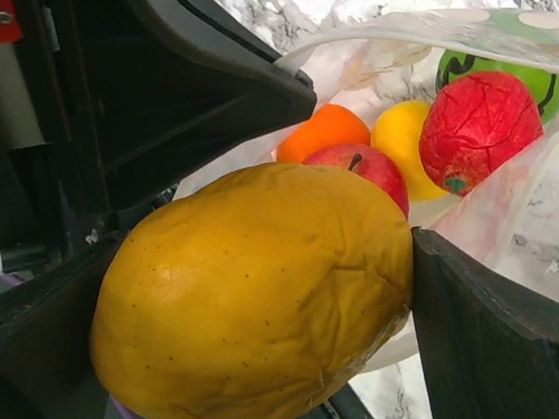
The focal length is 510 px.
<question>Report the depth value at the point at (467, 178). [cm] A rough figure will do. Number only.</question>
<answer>26</answer>
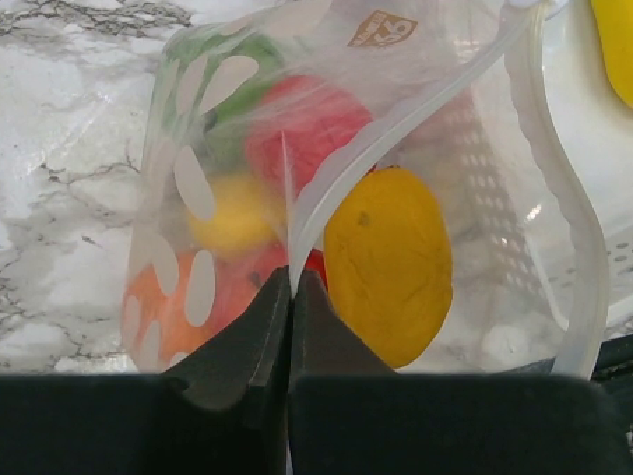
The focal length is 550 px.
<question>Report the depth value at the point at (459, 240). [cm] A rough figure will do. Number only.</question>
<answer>40</answer>
